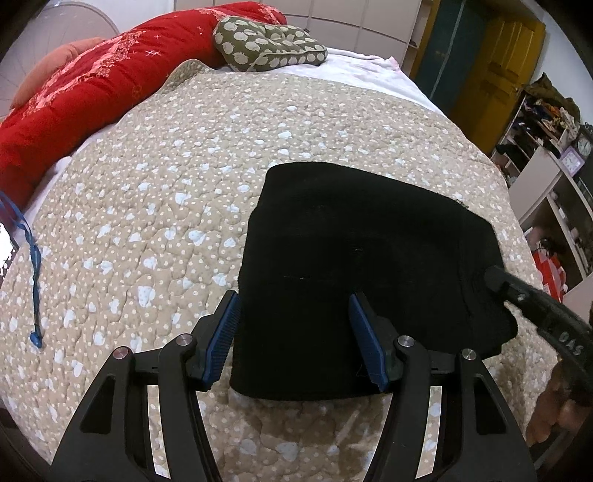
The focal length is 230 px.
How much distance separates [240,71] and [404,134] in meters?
0.45

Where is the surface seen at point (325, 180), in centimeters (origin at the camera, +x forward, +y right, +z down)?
(16.1, 2.4, -4.6)

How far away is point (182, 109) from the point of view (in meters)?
0.32

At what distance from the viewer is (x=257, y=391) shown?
10.0 cm

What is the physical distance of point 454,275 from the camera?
13.7 centimetres

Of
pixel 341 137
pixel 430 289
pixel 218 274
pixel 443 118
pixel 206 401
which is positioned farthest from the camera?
pixel 443 118

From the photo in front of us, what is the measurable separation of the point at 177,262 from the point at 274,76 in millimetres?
496

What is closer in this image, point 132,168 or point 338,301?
point 338,301

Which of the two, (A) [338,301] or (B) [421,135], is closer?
(A) [338,301]

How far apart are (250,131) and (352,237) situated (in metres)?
0.22

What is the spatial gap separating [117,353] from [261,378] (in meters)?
0.07

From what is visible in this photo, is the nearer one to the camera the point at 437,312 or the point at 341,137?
the point at 437,312

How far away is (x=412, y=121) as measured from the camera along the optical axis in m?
0.39

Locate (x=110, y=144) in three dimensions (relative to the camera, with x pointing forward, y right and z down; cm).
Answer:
(23.8, -27.6, -14.9)

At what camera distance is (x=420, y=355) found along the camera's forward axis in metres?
0.06

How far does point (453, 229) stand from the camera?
0.15 m

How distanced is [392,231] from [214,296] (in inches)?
5.17

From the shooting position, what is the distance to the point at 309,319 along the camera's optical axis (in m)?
0.12

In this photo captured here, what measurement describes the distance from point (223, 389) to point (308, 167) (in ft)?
0.56

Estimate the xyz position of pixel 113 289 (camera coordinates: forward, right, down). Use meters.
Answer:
(0.138, -0.143, 0.037)

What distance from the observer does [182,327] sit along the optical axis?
0.13m

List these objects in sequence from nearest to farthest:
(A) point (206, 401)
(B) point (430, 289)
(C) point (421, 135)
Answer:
(A) point (206, 401), (B) point (430, 289), (C) point (421, 135)

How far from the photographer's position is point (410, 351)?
6.7cm
